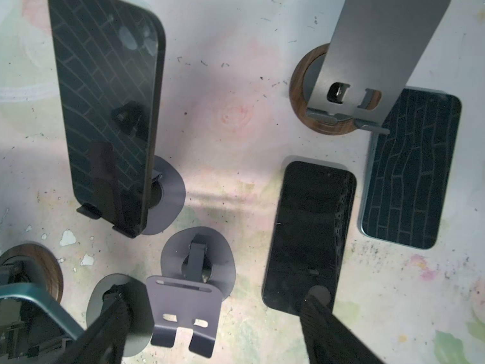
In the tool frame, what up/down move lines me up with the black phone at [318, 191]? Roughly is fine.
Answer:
For the arm to point straight at the black phone at [318, 191], its up/down shift in gripper coordinates is 2 centimeters down.
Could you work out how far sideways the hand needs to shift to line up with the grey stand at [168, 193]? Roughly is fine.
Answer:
Measured sideways from the fingers, the position of the grey stand at [168, 193] is 5 centimeters left.
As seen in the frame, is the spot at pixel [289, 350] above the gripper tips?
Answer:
No.
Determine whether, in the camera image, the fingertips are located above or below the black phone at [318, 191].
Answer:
The fingertips appear below the black phone at [318, 191] in the camera image.
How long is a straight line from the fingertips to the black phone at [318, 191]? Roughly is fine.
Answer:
The separation between the fingertips and the black phone at [318, 191] measures 18 centimeters.
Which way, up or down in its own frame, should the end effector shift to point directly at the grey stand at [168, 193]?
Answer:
In gripper coordinates, pointing straight at the grey stand at [168, 193] requires the gripper to move down.
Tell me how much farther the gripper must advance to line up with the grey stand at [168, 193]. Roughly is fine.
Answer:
Along where the gripper points, the separation between its tips and the grey stand at [168, 193] is 16 centimeters.
